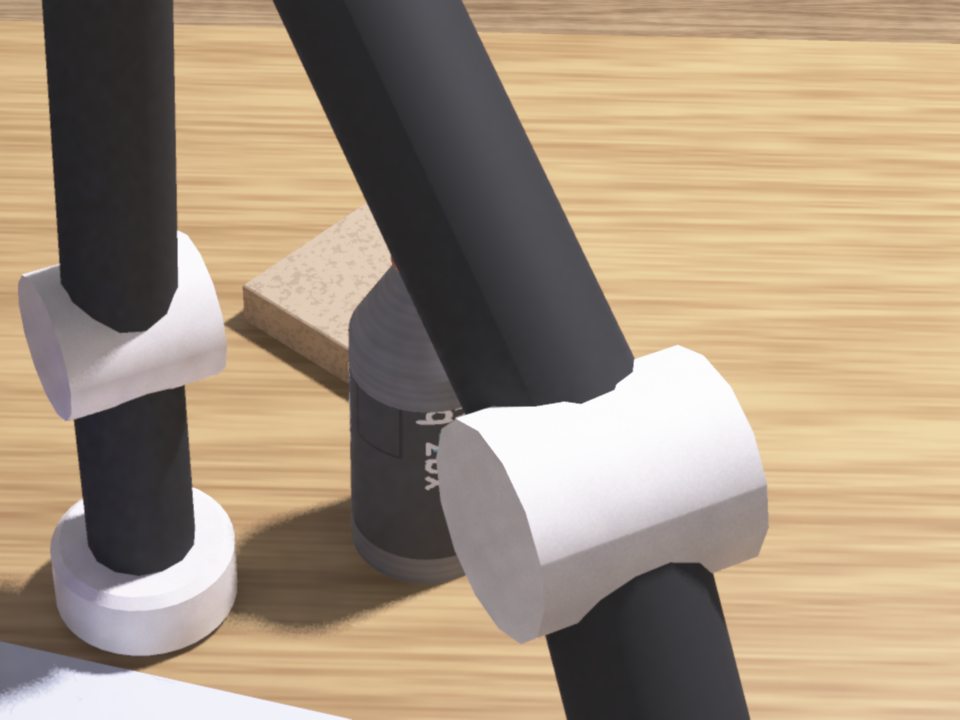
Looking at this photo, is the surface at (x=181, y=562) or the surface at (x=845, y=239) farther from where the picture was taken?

The surface at (x=845, y=239)

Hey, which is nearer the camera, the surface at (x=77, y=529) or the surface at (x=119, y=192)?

The surface at (x=119, y=192)

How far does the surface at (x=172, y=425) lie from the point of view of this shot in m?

1.010 metres

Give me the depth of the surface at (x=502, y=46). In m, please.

1.404 metres

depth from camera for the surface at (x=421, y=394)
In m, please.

1.028 metres

